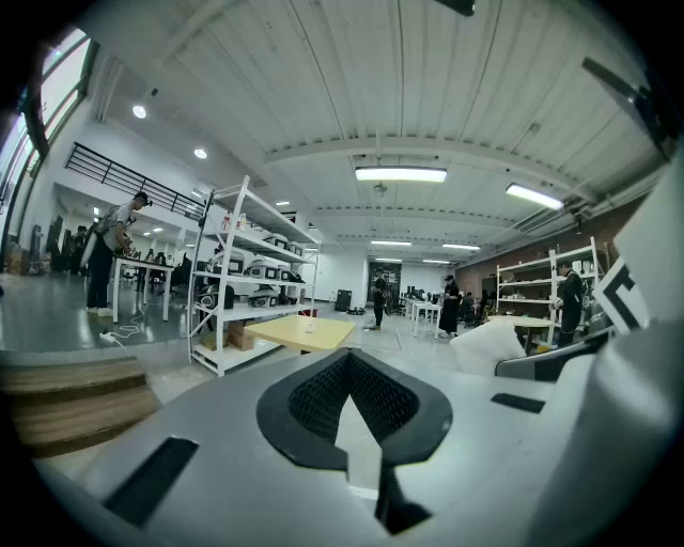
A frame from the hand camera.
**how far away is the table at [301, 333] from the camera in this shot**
about 0.92 metres

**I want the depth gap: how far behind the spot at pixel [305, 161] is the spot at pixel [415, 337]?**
about 1.24 metres

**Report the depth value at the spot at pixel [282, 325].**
about 1.06 metres

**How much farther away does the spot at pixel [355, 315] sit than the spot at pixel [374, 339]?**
about 2.37 metres

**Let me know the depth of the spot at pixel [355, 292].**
about 5.83 metres

